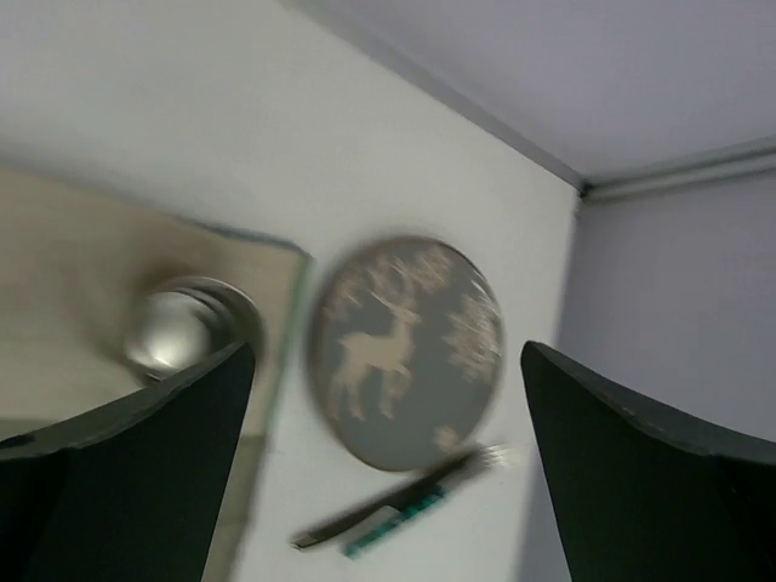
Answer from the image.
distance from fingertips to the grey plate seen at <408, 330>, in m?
0.296 m
